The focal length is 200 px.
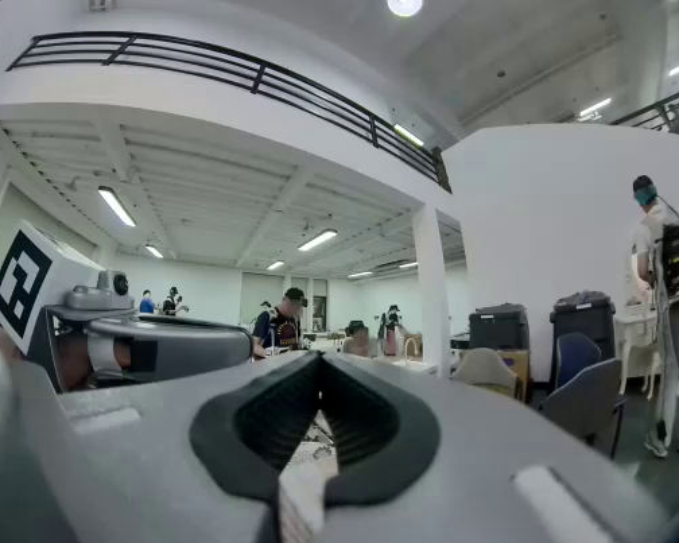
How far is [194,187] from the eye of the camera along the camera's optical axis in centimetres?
201.5

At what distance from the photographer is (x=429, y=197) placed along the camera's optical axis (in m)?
2.37

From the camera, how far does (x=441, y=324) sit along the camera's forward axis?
2061 mm

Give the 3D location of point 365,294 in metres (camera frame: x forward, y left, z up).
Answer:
(6.951, -0.900, -0.785)

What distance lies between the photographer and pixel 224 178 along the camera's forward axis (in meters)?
1.94

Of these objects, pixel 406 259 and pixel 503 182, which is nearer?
pixel 503 182

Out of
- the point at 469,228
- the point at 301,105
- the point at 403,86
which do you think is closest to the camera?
the point at 301,105

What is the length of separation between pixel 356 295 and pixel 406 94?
5.72m

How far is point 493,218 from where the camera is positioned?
2.38 m

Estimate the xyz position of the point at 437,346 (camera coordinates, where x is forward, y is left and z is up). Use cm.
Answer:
(205.3, -104.7, -81.3)

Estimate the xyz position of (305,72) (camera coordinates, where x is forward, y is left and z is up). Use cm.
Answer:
(208.0, 42.4, 283.2)

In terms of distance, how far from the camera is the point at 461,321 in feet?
16.22

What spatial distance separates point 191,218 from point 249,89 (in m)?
2.37

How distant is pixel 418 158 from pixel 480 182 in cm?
106.1

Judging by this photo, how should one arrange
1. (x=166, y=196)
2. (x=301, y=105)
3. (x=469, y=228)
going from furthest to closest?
1. (x=469, y=228)
2. (x=166, y=196)
3. (x=301, y=105)

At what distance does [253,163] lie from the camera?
177.1 centimetres

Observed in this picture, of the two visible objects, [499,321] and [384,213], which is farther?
[384,213]

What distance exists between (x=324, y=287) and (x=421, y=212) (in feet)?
14.92

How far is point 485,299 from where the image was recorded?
2.43 metres

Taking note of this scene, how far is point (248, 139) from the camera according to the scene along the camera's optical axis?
1.22 m

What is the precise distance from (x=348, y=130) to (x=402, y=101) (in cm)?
253.7

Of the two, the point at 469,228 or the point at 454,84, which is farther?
the point at 454,84

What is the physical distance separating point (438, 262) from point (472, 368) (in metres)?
1.22
